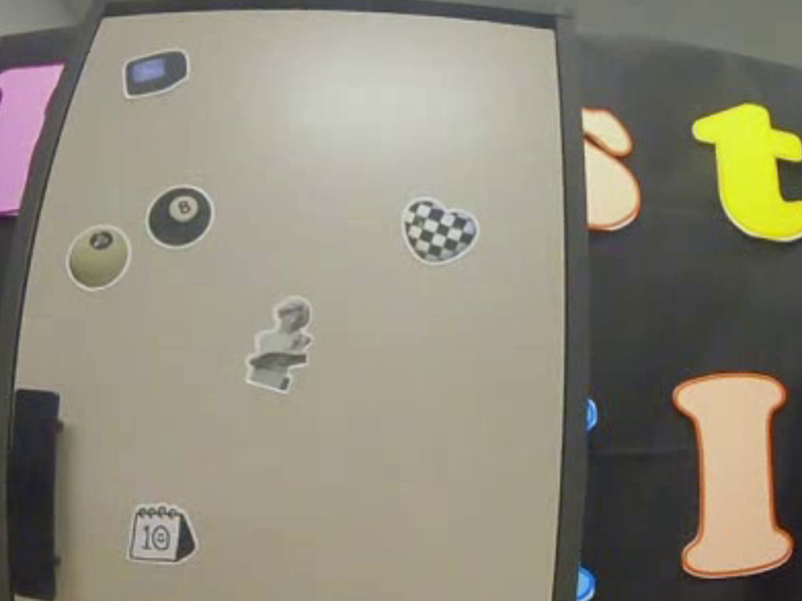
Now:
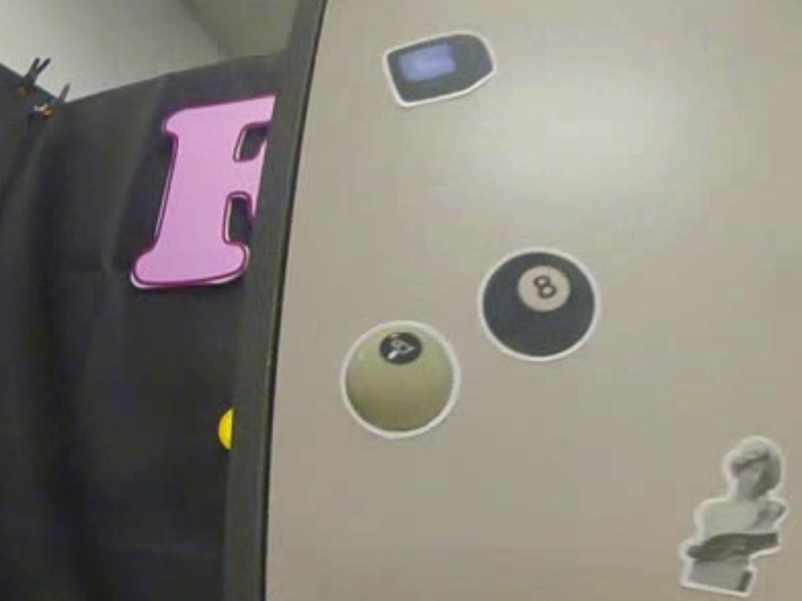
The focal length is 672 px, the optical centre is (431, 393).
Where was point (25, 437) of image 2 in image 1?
out of view
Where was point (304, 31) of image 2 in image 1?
[84, 38]
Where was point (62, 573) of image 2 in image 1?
out of view
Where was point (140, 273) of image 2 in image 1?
out of view
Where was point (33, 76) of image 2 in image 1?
out of view
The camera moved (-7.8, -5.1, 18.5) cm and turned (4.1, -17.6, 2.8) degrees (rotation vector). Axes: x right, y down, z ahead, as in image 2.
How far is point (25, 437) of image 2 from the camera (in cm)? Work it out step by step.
In image 1: out of view, so can't triangulate
Depth by eye: about 72.3 cm
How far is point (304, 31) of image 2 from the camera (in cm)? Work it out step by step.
In image 1: (84, 38)
Lens distortion: too large to triangulate
Depth by eye: about 29.9 cm
